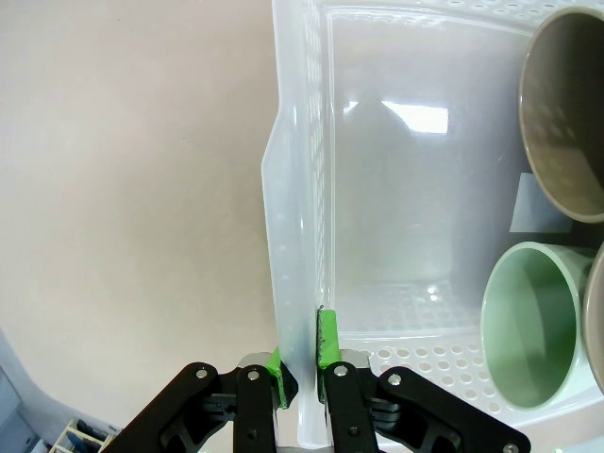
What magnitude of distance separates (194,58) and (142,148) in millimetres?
67

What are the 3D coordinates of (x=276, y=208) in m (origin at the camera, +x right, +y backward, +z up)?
(-0.007, -0.095, 0.007)

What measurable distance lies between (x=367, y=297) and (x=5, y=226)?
343 mm

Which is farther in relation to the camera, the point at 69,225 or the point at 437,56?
the point at 69,225

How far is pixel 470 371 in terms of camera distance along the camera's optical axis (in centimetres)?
18.5

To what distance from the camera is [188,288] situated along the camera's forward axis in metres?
0.235

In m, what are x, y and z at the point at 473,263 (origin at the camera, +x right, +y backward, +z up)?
(0.111, -0.201, -0.021)

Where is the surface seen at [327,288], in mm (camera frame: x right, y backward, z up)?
(16, -211, -36)

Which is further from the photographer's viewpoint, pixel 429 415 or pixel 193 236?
pixel 193 236

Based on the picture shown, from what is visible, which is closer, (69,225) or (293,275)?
(293,275)

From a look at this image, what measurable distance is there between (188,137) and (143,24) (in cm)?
7.8

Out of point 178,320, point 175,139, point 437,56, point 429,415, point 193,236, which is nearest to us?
point 429,415

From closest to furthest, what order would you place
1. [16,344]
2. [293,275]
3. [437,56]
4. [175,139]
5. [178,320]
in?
[293,275] < [437,56] < [175,139] < [178,320] < [16,344]

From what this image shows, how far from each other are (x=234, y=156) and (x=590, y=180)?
20.4 cm

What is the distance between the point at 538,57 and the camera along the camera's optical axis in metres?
0.124

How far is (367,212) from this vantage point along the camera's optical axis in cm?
19.4

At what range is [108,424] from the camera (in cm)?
37.2

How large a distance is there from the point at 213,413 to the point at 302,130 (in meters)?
0.091

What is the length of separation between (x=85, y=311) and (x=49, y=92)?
0.197 metres

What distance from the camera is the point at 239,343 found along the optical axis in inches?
9.89

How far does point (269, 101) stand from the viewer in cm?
17.4

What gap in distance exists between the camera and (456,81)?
0.160m

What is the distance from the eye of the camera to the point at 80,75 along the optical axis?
17.9 cm
